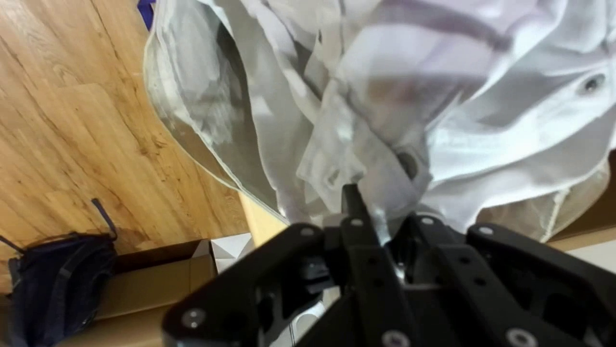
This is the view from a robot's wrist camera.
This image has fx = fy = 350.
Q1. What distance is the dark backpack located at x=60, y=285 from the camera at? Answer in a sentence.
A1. In camera coordinates, the dark backpack located at x=60, y=285 has a depth of 1.382 m.

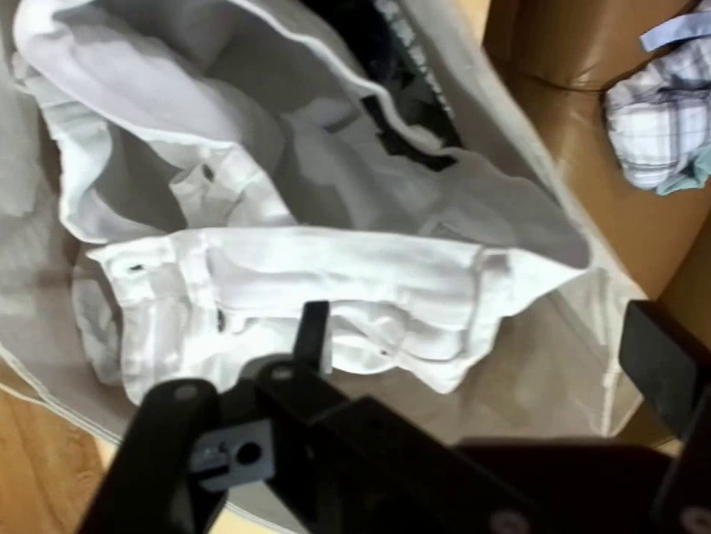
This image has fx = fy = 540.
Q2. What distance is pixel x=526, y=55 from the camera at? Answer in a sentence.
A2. In camera coordinates, pixel x=526, y=55 has a depth of 0.786 m.

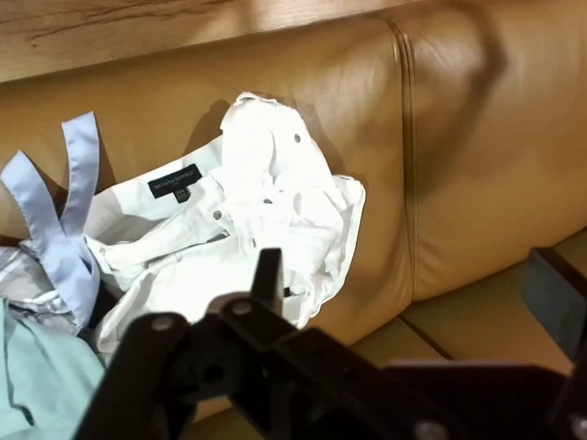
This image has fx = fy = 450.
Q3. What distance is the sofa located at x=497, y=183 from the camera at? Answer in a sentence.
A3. In camera coordinates, the sofa located at x=497, y=183 has a depth of 0.738 m.

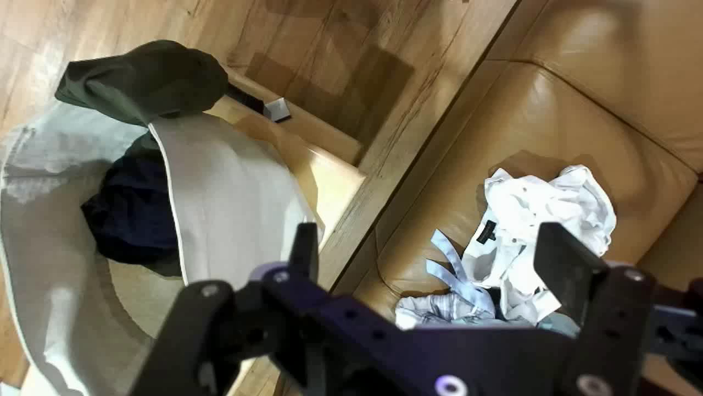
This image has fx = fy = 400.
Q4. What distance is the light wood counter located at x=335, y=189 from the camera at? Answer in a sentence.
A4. In camera coordinates, the light wood counter located at x=335, y=189 has a depth of 0.866 m.

